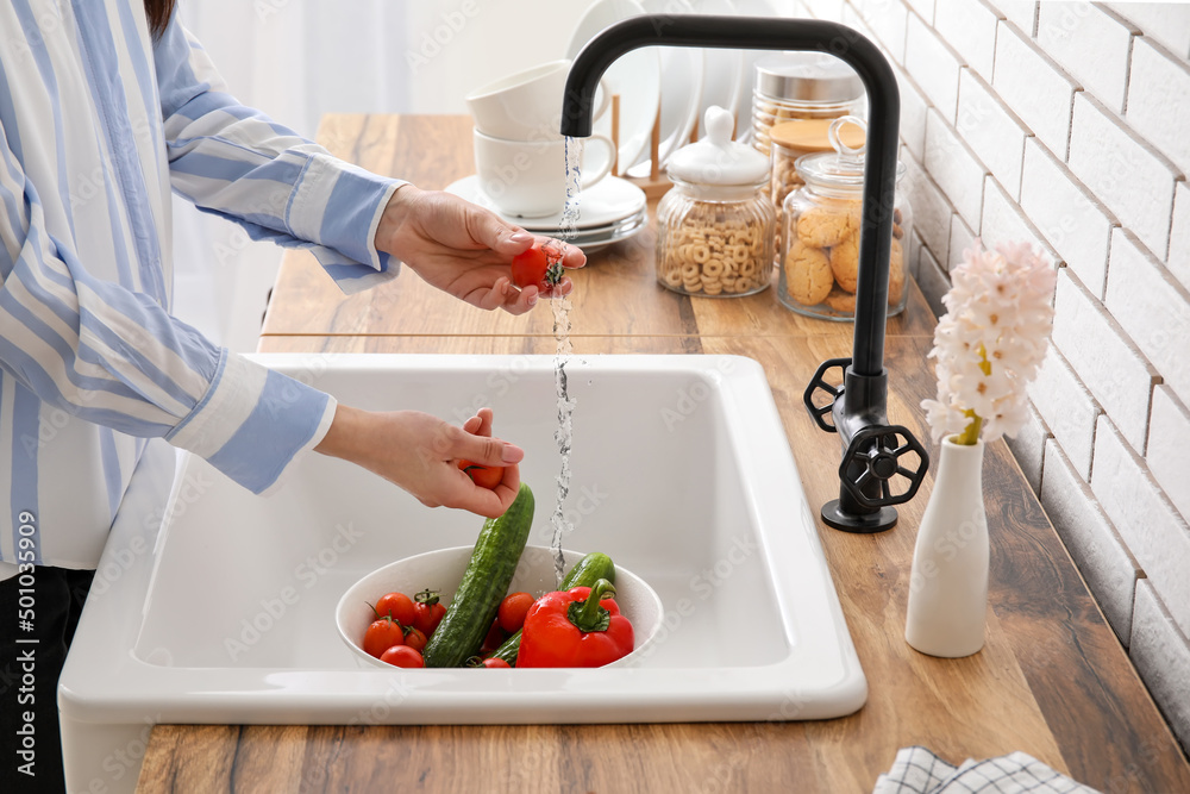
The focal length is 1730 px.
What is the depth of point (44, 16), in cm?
124.5
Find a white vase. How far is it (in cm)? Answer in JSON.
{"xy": [950, 560], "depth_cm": 113.7}
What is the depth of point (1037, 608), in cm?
121.2
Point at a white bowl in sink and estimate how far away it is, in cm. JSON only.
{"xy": [451, 574], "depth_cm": 139.8}
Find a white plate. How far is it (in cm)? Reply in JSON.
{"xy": [592, 202], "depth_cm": 187.4}
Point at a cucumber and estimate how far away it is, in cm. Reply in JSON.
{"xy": [481, 586], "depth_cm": 135.0}
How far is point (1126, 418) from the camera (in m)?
1.22
